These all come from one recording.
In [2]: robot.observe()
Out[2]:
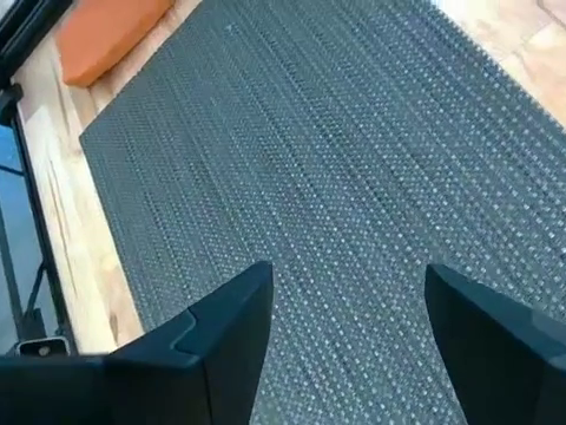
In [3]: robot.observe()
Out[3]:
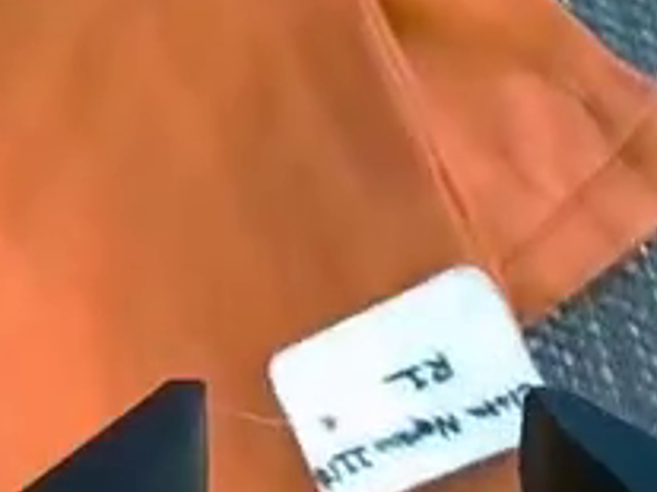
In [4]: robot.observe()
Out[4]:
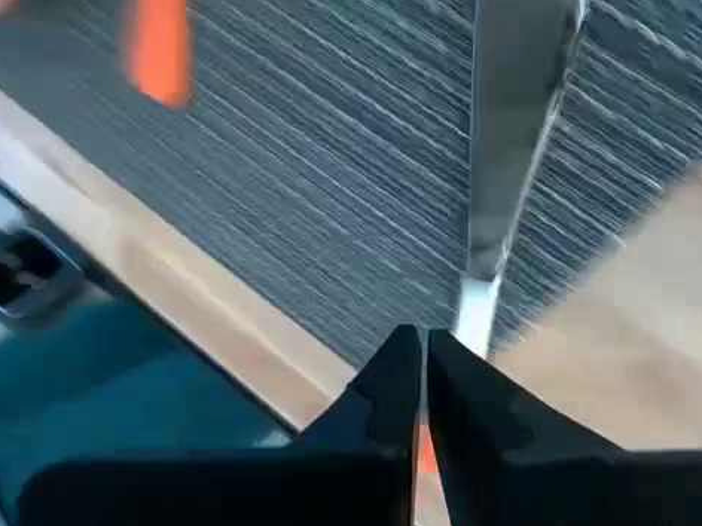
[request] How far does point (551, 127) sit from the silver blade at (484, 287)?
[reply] ~49 mm
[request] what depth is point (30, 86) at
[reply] ~224 mm
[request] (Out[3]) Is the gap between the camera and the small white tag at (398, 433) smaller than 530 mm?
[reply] yep
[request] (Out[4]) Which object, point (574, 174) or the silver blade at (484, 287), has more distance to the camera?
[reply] the silver blade at (484, 287)
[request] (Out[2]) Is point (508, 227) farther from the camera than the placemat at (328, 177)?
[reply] nope
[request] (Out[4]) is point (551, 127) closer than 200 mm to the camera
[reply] yep
